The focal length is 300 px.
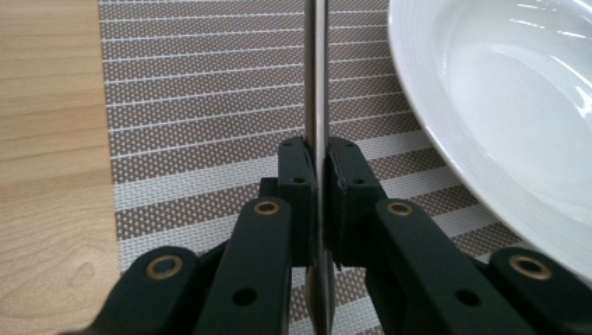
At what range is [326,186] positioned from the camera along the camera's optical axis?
3.67 inches

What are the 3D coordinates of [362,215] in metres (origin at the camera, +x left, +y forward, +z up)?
(-0.018, 0.078, -0.013)

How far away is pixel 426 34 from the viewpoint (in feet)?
0.489

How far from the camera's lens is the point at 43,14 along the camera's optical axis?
146mm

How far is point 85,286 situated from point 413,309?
0.354 feet

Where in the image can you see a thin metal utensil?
(316, 105)

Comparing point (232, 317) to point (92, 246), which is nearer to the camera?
point (232, 317)

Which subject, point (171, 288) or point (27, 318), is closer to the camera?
point (171, 288)

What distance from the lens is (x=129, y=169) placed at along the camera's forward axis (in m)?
0.123

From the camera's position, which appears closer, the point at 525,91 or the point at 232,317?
the point at 232,317

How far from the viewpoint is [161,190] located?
122 millimetres

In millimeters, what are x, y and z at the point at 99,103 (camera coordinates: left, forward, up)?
(86, 133, 28)

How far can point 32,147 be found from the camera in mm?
120

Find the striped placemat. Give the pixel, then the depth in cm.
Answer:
(210, 105), 14.3 cm

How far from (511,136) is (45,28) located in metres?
0.245

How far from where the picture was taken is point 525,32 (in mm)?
196

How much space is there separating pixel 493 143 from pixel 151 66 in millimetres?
180

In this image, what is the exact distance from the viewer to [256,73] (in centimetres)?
15.6

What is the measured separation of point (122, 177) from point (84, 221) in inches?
0.81
